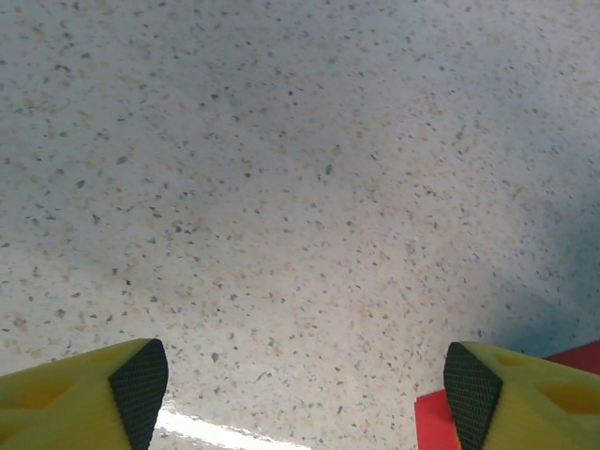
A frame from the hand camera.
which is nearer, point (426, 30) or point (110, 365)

Point (110, 365)

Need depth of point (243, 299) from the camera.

6.8 inches

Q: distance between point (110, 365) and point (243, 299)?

3.9 inches

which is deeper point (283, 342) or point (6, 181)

Point (283, 342)

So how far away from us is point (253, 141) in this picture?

6.8 inches

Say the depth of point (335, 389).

7.4 inches

